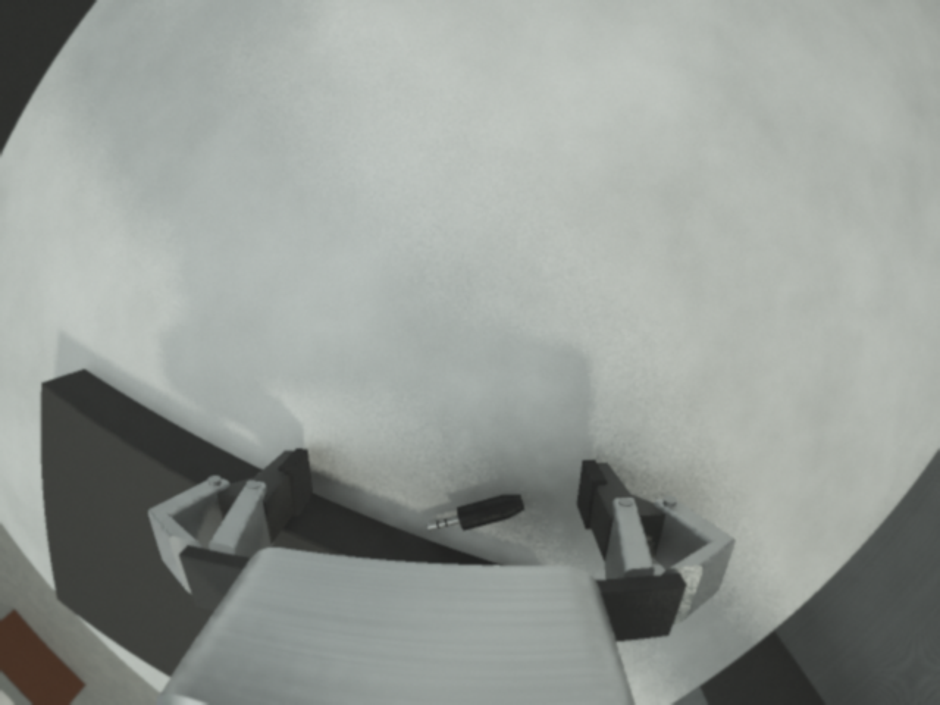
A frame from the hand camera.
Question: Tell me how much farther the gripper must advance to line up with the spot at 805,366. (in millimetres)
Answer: 10 mm

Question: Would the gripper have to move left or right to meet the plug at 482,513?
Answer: right

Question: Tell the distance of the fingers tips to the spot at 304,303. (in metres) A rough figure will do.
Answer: 0.08 m

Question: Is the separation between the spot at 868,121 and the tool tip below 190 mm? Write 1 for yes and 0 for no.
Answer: 0

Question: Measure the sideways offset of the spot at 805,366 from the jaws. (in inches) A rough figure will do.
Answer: right: 6 in

